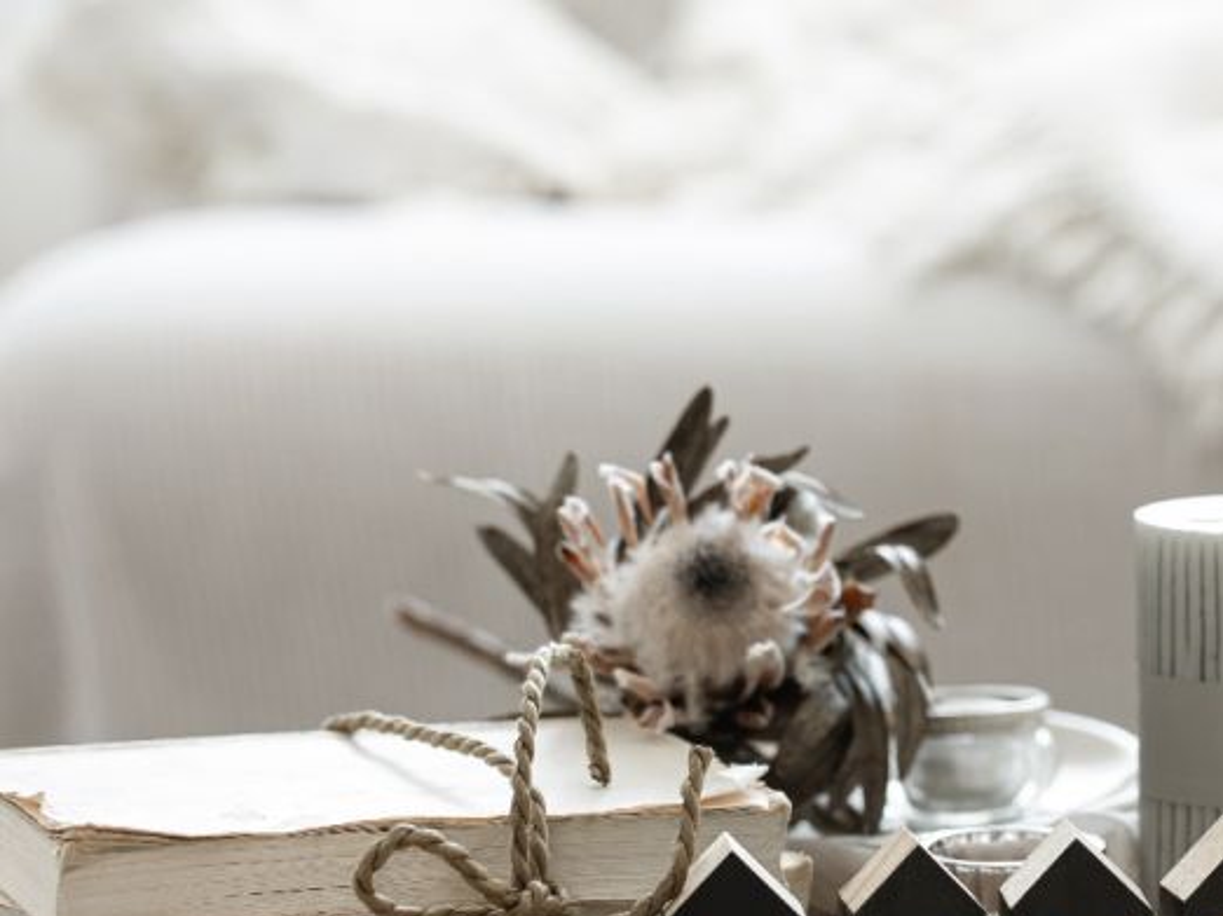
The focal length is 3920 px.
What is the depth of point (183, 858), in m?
1.053
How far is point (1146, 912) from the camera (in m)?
1.076
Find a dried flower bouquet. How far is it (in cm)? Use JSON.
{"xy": [727, 610], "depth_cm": 121.4}
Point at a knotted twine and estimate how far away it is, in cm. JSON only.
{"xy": [528, 858], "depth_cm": 107.8}
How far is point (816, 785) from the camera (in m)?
1.246
